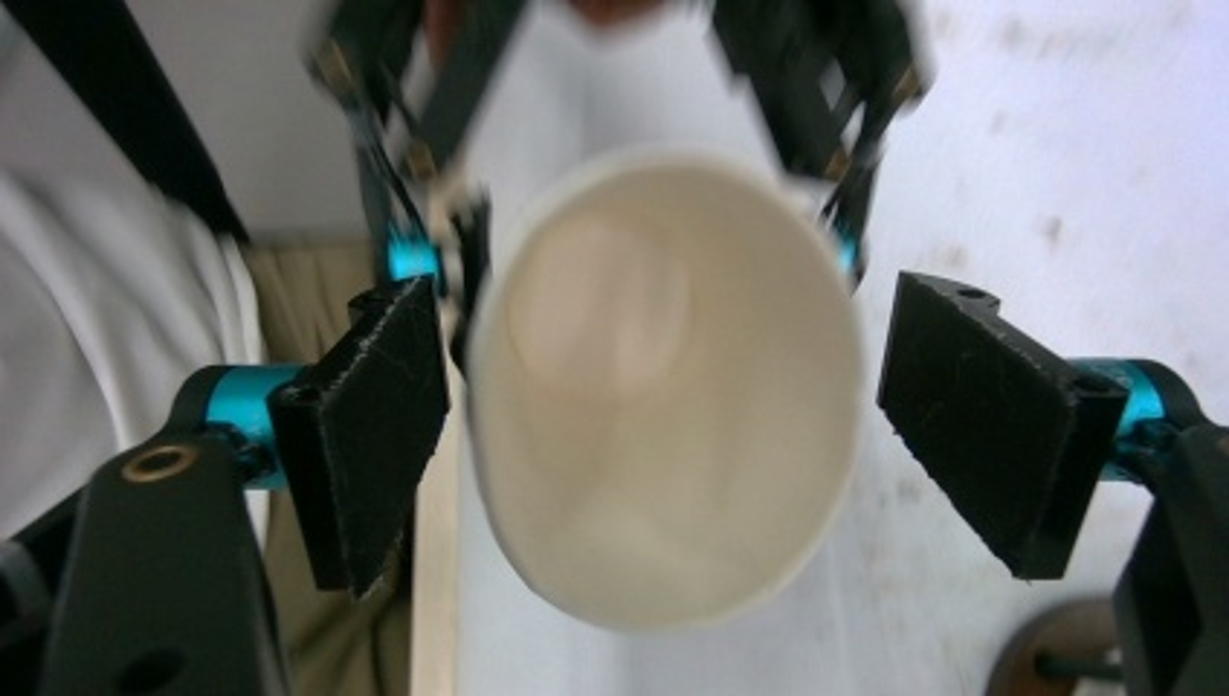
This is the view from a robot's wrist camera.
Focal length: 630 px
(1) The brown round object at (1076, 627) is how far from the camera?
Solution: Around 202 mm.
